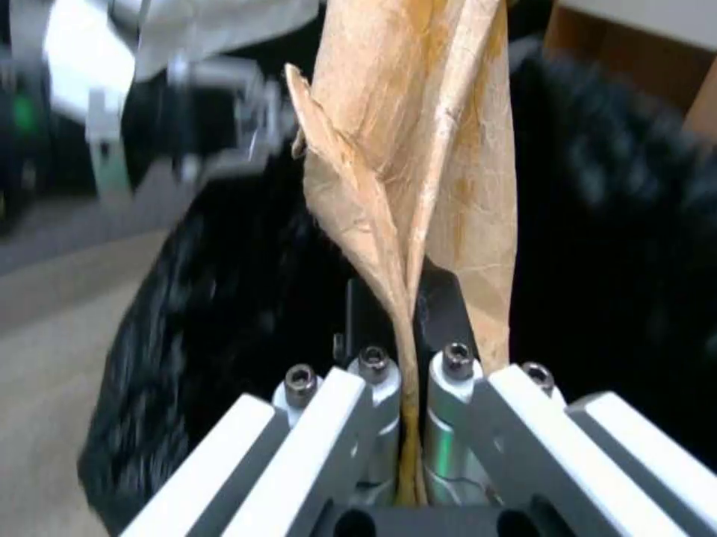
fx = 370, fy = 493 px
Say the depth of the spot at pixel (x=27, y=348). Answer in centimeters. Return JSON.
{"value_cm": 63.2}
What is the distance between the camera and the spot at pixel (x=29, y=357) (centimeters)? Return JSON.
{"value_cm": 62.2}
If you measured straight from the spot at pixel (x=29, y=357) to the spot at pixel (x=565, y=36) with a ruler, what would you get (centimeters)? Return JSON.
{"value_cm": 141.7}
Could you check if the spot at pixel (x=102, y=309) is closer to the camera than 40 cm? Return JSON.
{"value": false}
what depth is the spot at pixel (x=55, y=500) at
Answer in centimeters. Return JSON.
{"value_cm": 48.8}
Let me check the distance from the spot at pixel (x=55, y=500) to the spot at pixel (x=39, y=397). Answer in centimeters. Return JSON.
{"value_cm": 15.8}
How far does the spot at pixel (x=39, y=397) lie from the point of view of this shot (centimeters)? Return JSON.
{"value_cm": 57.7}
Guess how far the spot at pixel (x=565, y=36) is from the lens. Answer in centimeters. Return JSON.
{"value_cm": 108.0}
